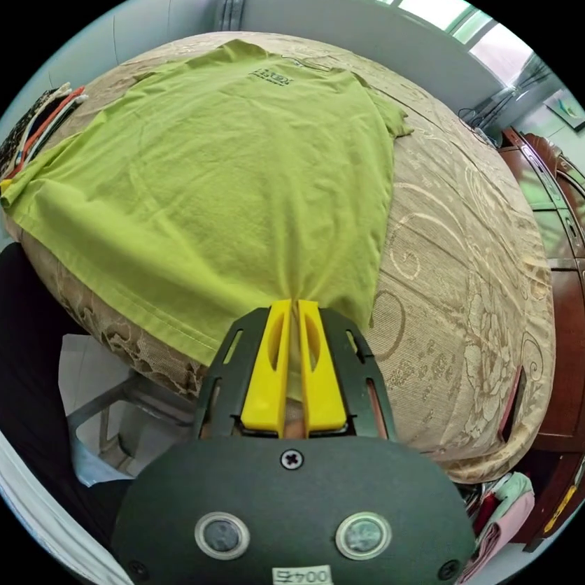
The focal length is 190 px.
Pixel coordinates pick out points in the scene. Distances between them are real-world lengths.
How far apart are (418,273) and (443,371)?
13.7 cm

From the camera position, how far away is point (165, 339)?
155 millimetres

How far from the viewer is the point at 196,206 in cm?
18.4

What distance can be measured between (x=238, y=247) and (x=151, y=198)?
126 mm

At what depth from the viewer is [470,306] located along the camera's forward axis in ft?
0.801

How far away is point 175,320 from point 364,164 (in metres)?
0.333

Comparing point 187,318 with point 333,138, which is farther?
point 333,138

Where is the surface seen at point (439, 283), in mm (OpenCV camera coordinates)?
(212, -17, 236)

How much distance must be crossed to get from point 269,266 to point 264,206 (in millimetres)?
71

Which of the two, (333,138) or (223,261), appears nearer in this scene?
(223,261)

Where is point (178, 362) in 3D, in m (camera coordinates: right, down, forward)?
(-0.107, 0.063, 0.157)

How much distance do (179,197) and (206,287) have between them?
0.113 meters

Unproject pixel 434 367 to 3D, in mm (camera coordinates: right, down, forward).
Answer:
(179, 90, 195)

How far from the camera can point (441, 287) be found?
0.236 m

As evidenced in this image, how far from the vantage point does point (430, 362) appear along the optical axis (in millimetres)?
195

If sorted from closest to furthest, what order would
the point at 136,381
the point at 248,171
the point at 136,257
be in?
the point at 136,257 < the point at 248,171 < the point at 136,381

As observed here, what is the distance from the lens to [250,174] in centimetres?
21.0

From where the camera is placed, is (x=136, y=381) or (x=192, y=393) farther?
(x=136, y=381)

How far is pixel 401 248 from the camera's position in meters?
0.236

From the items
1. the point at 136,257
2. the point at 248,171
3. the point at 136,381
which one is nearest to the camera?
the point at 136,257

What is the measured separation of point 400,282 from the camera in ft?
0.717

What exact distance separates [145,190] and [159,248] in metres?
0.091

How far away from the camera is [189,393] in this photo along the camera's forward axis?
0.558 ft
